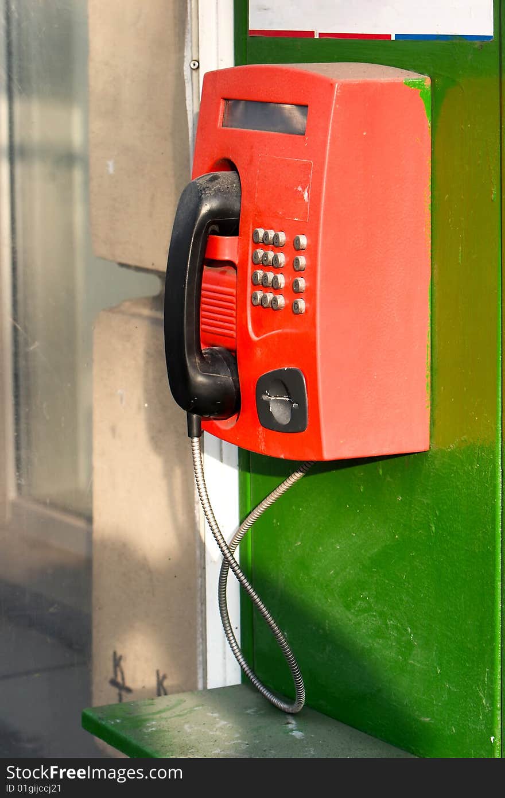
Prompt: Determine the length of the black telephone handset at x=183, y=298. Tell me briefly.
Response: Best guess, 22 centimeters.

Prompt: Planning a pinch grasp on the red phone housing at x=342, y=258: how wide is it? Tell me briefly.
Response: I'd put it at 19 centimeters.

Prompt: Could you tell me how long the red phone housing at x=342, y=258 is in the real world? Tell me briefly.
Response: Somewhere around 33 centimeters.

Prompt: Depth to the metal armored phone cord at x=245, y=583, please. Tell me briefly.
Response: It's about 163 centimeters away.

Prompt: How far apart, point to point, are the black coin slot cover at x=282, y=401 and the red phone housing at x=342, y=258? Tell me briefly.
Response: Around 14 centimeters, point to point.

Prompt: Give me the width of the black coin slot cover at x=282, y=401, please. Tell me briefly.
Response: 5 centimeters, roughly.

